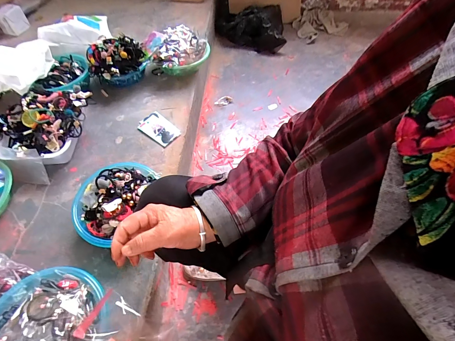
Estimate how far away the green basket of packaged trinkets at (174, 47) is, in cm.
101.3
